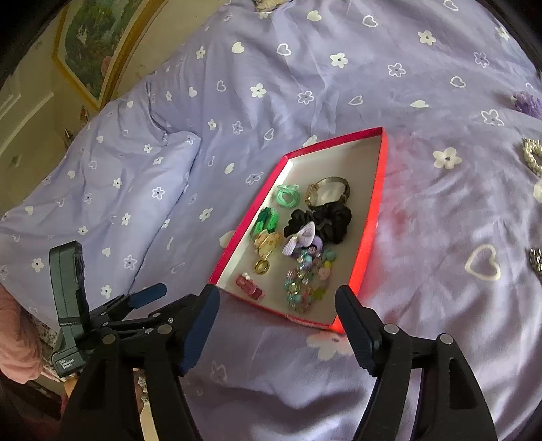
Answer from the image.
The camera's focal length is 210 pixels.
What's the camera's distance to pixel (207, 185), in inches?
Roughly 22.6 in from the viewpoint.
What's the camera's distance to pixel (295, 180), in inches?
Roughly 14.3 in from the viewpoint.
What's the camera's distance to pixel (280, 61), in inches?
Roughly 15.6 in from the viewpoint.
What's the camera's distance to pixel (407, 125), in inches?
Roughly 9.8 in from the viewpoint.
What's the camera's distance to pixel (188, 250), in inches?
Roughly 16.7 in from the viewpoint.
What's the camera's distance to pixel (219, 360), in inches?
Roughly 7.4 in from the viewpoint.
